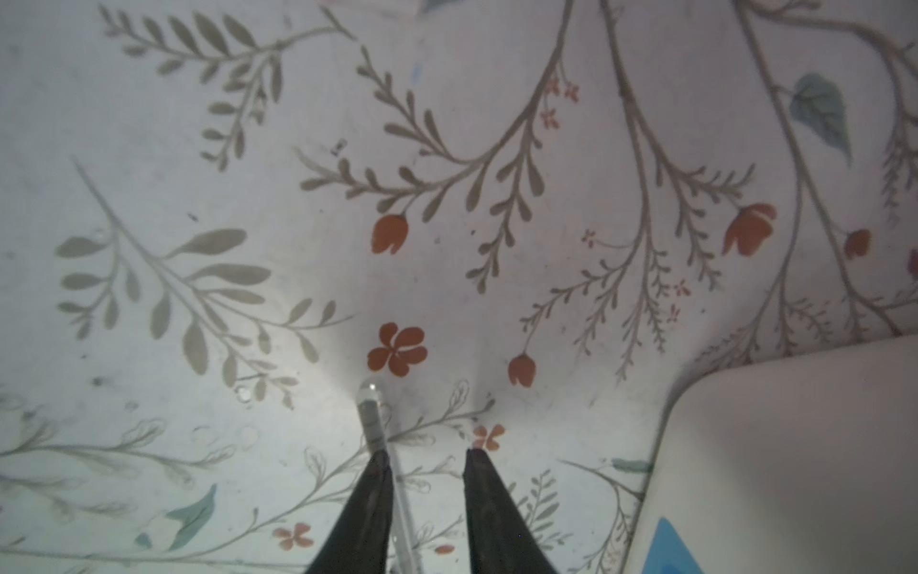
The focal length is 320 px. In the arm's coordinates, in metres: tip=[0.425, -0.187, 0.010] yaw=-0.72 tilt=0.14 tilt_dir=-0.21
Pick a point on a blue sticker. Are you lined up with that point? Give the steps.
Blue sticker: pixel (667, 541)
Where the gripper would land: (425, 437)
Error right in the picture ≈ 0.081 m
Error up in the picture ≈ -0.034 m
Picture right, in the arm's axes = (cos(yaw), sin(yaw)) = (cos(-0.72), sin(-0.72)) = (0.752, -0.659)
Picture up, in the arm's axes = (-sin(yaw), cos(yaw)) = (0.659, 0.752)
Move = error right × picture right + error up × picture up = 0.081 × (0.752, -0.659) + (-0.034) × (0.659, 0.752) = (0.039, -0.079) m
Goal = tip + move = (0.425, -0.187) + (0.039, -0.079) = (0.464, -0.266) m
Length of the move = √(0.039² + (-0.079)²) = 0.088 m
Lined up (within 0.02 m)? 0.088 ≥ 0.02, so no
